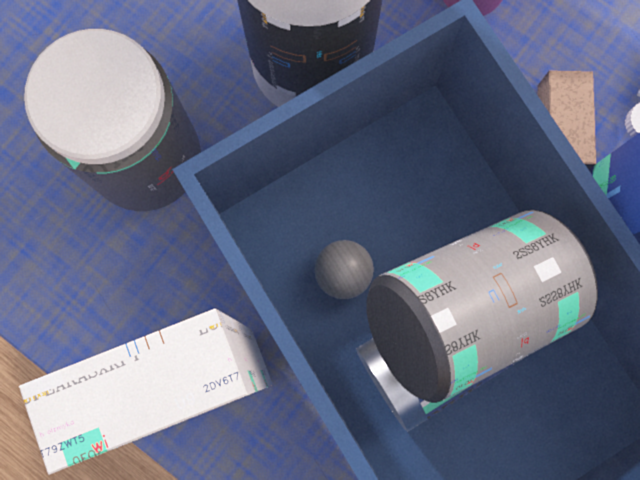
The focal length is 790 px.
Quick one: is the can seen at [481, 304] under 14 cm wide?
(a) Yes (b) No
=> (a)
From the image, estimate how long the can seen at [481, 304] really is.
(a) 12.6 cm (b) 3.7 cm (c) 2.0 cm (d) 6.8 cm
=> (a)
